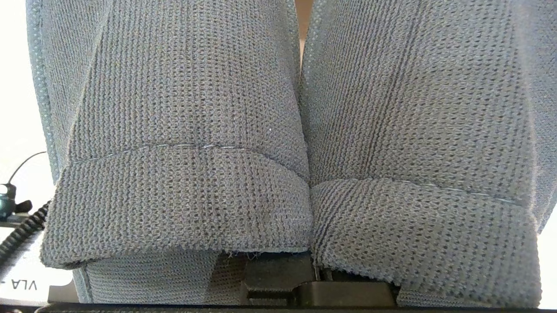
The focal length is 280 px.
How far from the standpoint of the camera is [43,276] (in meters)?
0.348

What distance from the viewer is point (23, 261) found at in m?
0.349

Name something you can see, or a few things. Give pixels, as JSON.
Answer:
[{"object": "slippers", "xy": [279, 143]}]
